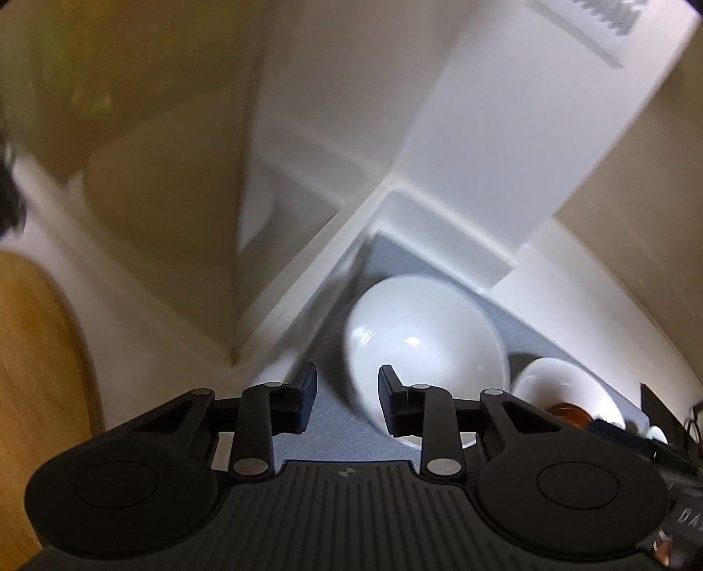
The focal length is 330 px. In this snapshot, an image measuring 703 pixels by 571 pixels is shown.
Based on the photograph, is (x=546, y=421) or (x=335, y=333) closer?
(x=546, y=421)

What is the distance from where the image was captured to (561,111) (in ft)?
0.611

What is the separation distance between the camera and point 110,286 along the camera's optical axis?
0.190m

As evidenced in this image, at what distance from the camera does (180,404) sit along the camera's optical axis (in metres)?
0.085

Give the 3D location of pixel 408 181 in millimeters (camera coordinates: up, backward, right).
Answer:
(109, -294, 56)

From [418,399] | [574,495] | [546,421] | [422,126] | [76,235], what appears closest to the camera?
[574,495]

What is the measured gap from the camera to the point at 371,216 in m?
0.263

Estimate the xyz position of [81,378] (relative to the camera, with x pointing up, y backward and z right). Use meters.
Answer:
(-0.056, -0.159, -0.180)

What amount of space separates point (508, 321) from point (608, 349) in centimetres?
23.2

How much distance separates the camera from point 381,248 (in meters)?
0.292

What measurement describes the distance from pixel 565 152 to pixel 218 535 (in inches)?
12.04

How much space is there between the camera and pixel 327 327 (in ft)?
0.779

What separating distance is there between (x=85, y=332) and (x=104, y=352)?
0.023 meters

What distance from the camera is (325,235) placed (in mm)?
217

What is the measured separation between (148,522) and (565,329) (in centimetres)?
43.3

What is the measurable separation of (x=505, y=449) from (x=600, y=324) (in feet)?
1.549

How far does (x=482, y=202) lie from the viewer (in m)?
0.278

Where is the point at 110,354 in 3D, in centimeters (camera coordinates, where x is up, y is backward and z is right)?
(-4.1, -18.0, -16.6)

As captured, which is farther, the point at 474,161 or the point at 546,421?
the point at 474,161

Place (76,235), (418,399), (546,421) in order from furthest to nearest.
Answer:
(76,235), (418,399), (546,421)

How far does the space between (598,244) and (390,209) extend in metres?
0.323

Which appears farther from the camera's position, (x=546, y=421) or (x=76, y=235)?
(x=76, y=235)

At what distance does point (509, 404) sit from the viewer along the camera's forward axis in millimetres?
88
